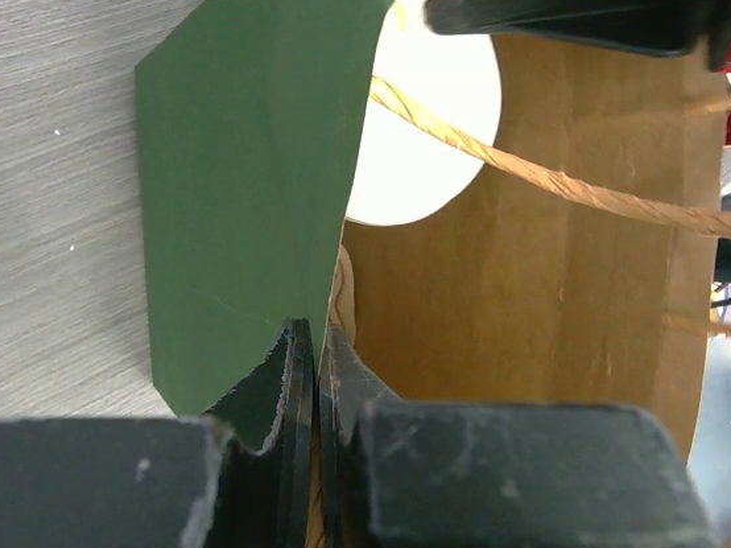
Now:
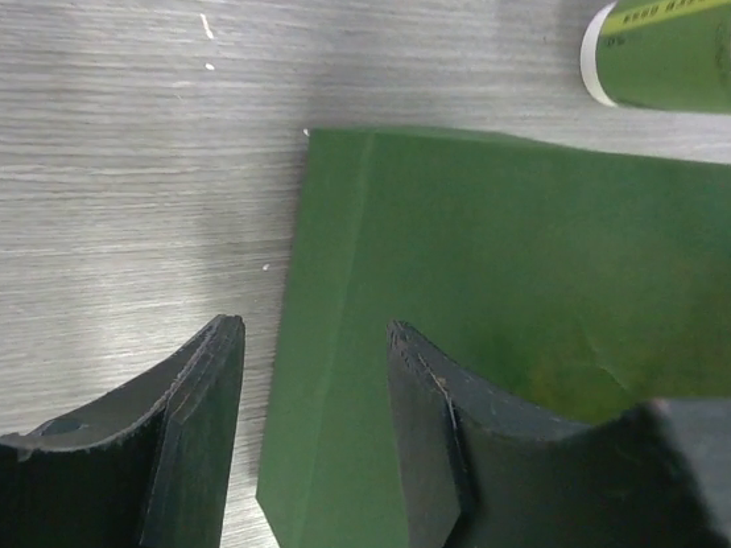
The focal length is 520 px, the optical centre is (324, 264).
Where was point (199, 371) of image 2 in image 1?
on the gripper
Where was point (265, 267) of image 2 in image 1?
[71, 247]
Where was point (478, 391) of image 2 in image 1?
on the gripper
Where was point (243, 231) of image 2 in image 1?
[39, 226]
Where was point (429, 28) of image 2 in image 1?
[124, 18]
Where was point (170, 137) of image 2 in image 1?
out of view
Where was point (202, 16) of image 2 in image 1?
out of view
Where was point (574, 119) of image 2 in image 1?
hidden
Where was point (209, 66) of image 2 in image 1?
out of view
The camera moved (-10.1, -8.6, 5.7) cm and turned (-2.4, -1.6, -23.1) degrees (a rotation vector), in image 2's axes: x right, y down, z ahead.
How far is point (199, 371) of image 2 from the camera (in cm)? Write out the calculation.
In image 1: it moves with the camera, so can't triangulate
Depth ≈ 10.0 cm
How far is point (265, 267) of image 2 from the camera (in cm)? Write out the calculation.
In image 1: (71, 247)
Lens distortion: small
Corrected for the turn = (71, 247) rotated by (2.4, 1.6, 23.1) degrees = (118, 132)
Shift in x = 118 - 265 = -147 px
Pixels from centre = 118 - 324 = -206 px
Depth = (focal length · move right - pixels from centre · move ahead) / shift = (520 · (-10.1) - (-206) · 5.7) / (-147) = (-5252 - (-1174.2)) / (-147) = -4077.8 / (-147) = 27.7 cm
